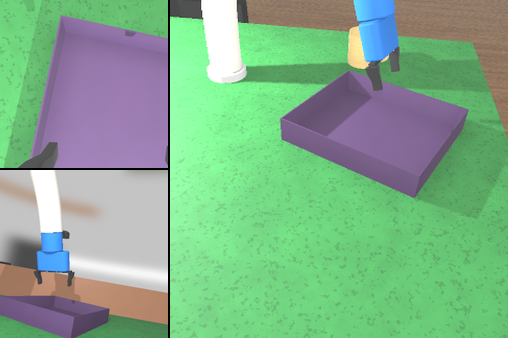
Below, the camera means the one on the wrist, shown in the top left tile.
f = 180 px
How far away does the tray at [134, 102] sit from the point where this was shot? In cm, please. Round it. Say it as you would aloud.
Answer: Twenty-seven centimetres.
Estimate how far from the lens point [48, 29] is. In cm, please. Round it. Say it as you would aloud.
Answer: Twenty-eight centimetres.
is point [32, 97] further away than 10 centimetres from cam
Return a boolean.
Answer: True
